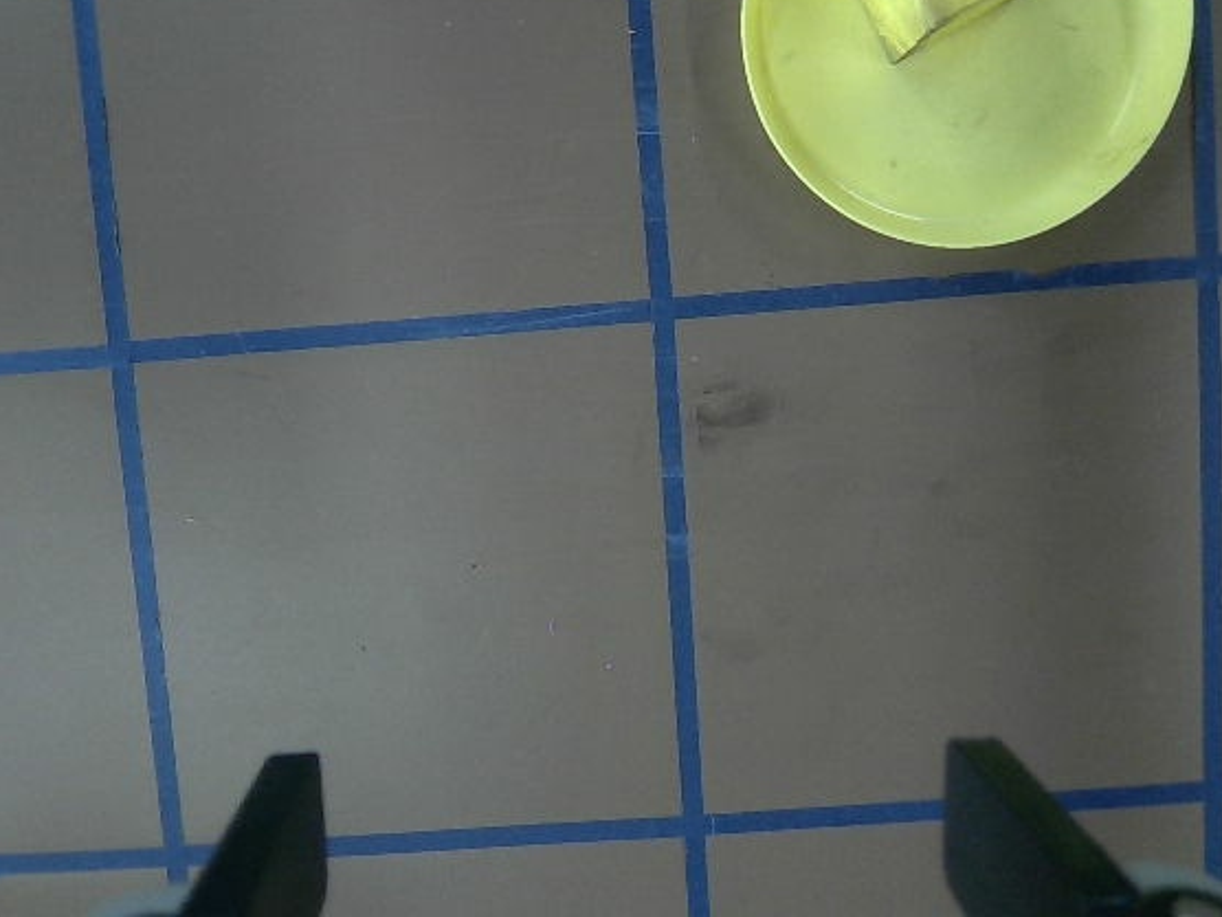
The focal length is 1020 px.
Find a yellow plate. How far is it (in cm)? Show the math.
Pixel: (981, 141)
Edges: (743, 54), (1187, 54)
Size in pixels = 1187 − 743 = 444 px
Physical size ≈ 18.5 cm
Depth = focal length × physical size ÷ size in pixels = 1020 × 18.5 ÷ 444 = 42.5 cm
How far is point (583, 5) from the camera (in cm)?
44.1
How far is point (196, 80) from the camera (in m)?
0.448
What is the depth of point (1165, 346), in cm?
44.8
